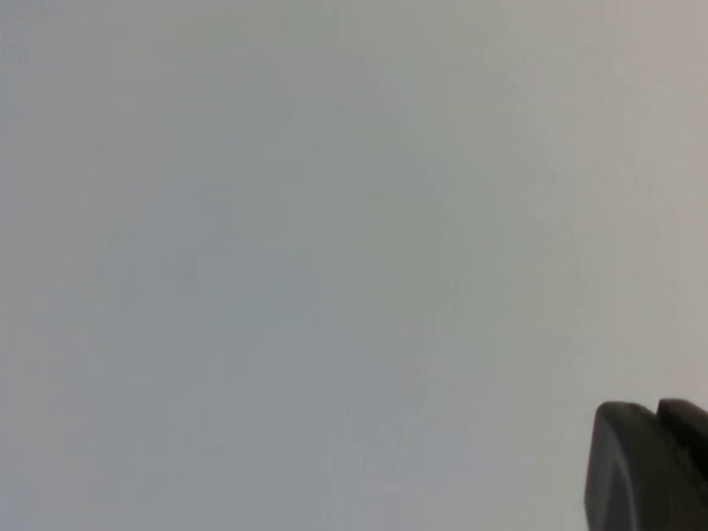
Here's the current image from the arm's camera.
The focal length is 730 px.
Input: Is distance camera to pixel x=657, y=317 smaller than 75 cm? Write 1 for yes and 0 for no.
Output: 1
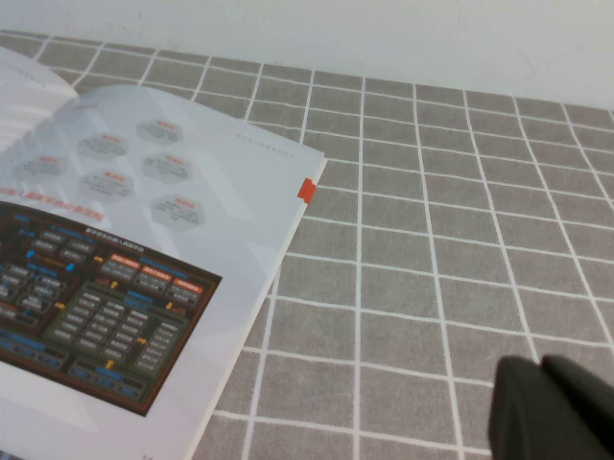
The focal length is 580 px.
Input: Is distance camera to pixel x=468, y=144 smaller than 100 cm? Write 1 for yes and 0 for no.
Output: 1
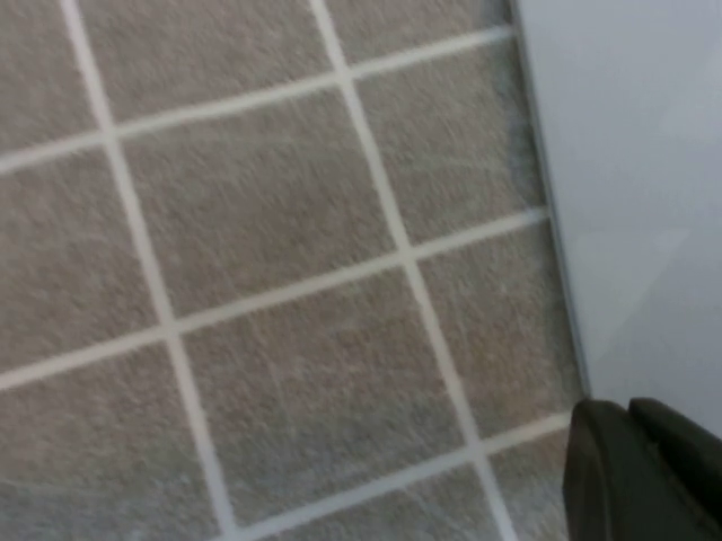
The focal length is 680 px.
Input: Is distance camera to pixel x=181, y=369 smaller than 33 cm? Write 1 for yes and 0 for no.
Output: 1
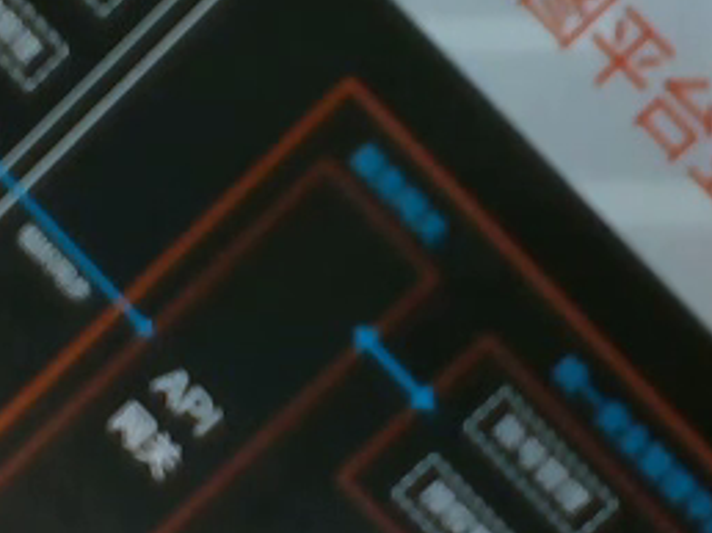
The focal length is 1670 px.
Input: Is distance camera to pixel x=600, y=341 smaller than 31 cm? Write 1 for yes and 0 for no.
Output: 1
